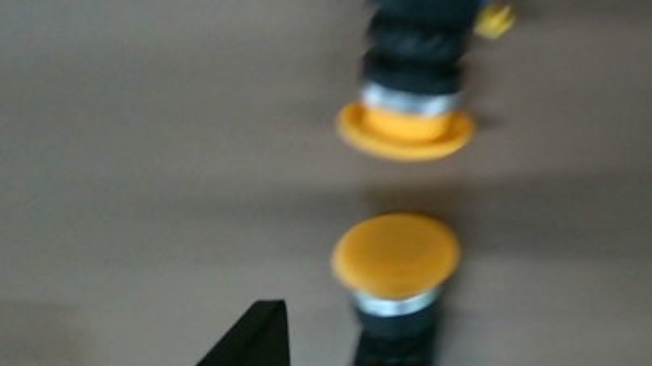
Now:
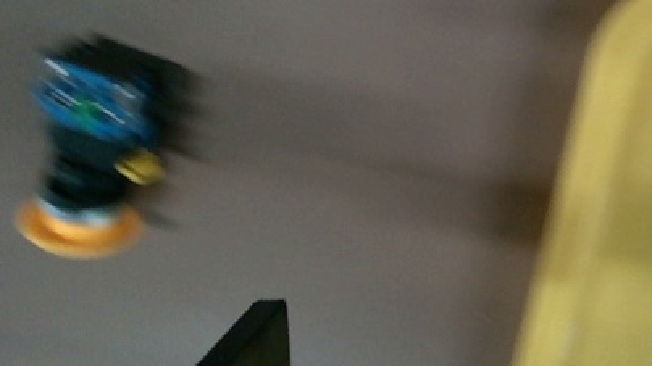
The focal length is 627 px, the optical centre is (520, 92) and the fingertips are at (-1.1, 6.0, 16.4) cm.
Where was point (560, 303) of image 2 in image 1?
out of view
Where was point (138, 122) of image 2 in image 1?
out of view
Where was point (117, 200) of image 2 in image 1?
[450, 78]
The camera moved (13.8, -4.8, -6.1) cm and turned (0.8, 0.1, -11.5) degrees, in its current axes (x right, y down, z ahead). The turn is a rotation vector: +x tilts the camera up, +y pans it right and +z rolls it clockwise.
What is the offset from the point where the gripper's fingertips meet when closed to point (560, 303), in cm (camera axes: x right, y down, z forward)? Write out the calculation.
In image 1: out of view, so can't triangulate
Depth by eye: about 24.9 cm
Right of the camera = (x - centre x) * depth / focal length = (560 - 520) * 24.9 / 627 = 1.6 cm
Down from the camera = (y - centre y) * depth / focal length = (303 - 92) * 24.9 / 627 = 8.4 cm
Offset = (right, down, depth) - fingertips = (1.6, 8.4, 24.9) - (-1.1, 6.0, 16.4) = (2.7, 2.4, 8.5) cm
Between the fingers? no
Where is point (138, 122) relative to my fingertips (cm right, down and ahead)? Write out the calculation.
In image 1: out of view, so can't triangulate
Depth by eye: about 22.5 cm
Right of the camera: about -13.9 cm
Down from the camera: about 1.1 cm
Offset = (right, down, depth) - fingertips = (-13.9, 1.1, 22.5) - (-1.1, 6.0, 16.4) = (-12.8, -4.9, 6.1) cm
Between the fingers? no
